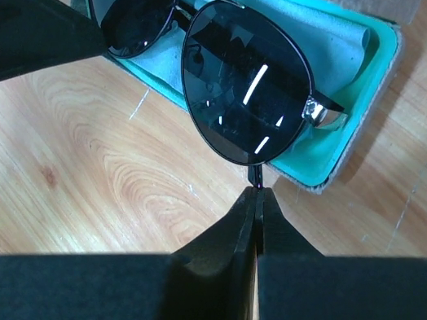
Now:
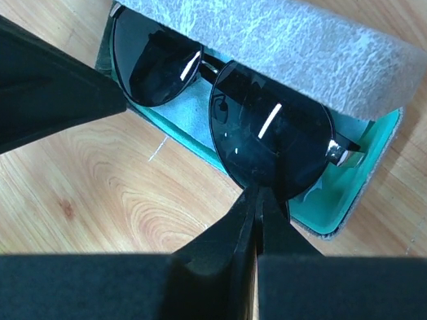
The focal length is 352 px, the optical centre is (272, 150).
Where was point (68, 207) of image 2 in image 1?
[50, 174]
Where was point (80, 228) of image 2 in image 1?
[62, 195]
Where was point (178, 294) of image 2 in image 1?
on the gripper
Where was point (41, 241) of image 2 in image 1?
[25, 212]
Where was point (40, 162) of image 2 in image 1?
[19, 128]
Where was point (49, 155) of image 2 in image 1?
[28, 119]
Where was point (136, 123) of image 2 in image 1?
[115, 79]
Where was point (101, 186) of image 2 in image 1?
[82, 150]
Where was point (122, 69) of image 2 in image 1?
[93, 13]
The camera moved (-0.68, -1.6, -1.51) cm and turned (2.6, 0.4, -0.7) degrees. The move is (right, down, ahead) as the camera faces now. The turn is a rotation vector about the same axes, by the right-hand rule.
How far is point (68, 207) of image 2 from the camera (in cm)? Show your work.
Same point in image 1: (50, 174)
Lens distortion: small
With the camera's turn undone = (50, 174) rotated by (-2.6, -0.4, 0.7) degrees = (45, 187)
Shift in x = 45 - 68 = -23 px
Pixels from centre = 45 - 272 = -227 px
Depth = (focal length × move right - pixels from centre × move ahead) / shift = (352 × (-0.68) - (-227) × (-1.51)) / (-23) = (-239.36 - 342.77) / (-23) = -582.13 / (-23) = 25.3 cm
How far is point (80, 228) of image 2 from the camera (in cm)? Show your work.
Same point in image 1: (62, 195)
Lens distortion: small
With the camera's turn undone = (62, 195) rotated by (-2.6, -0.4, 0.7) degrees = (57, 209)
Shift in x = 57 - 80 = -23 px
Pixels from centre = 57 - 272 = -215 px
Depth = (focal length × move right - pixels from centre × move ahead) / shift = (352 × (-0.68) - (-215) × (-1.51)) / (-23) = (-239.36 - 324.65) / (-23) = -564.01 / (-23) = 24.5 cm
